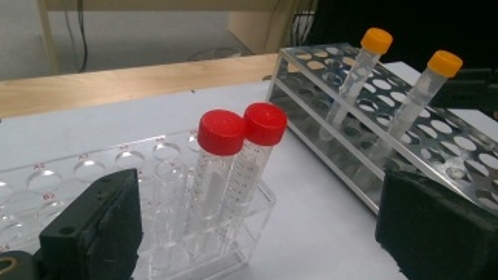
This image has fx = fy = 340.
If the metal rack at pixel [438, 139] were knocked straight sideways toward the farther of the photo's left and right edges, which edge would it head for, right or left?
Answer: left
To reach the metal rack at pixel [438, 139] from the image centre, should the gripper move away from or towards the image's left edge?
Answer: away from
